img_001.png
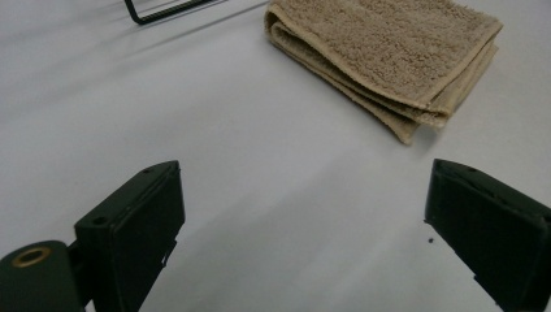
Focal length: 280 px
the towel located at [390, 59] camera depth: 0.175 meters
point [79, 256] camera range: 0.060 meters
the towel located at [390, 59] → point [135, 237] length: 0.170 meters
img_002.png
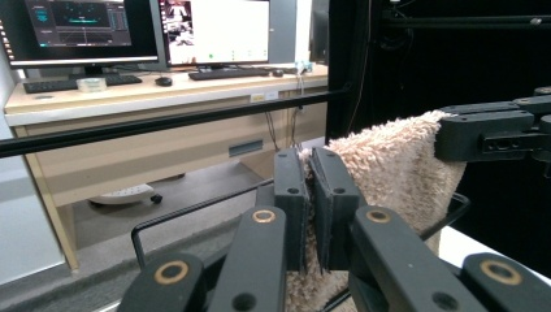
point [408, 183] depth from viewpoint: 0.163 meters
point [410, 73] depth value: 1.331 meters
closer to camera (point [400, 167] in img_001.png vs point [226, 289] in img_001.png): point [226, 289] in img_001.png
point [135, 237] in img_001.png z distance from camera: 0.067 meters
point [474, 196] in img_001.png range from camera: 0.073 meters
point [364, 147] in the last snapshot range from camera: 0.135 meters
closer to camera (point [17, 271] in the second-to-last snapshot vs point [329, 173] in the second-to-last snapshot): point [17, 271] in the second-to-last snapshot
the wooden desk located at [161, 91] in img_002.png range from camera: 1.201 meters
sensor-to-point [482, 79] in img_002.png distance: 1.087 meters
